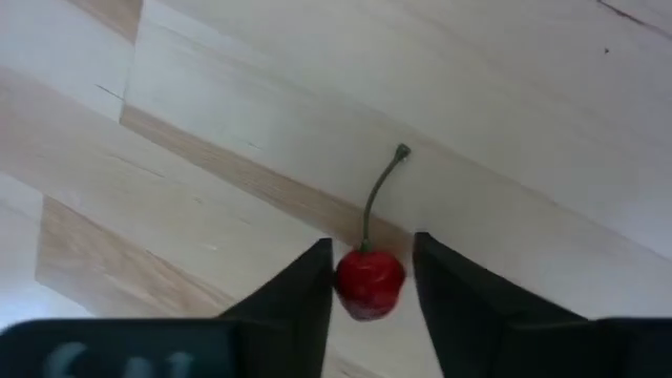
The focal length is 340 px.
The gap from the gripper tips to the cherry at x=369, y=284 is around 18 mm.
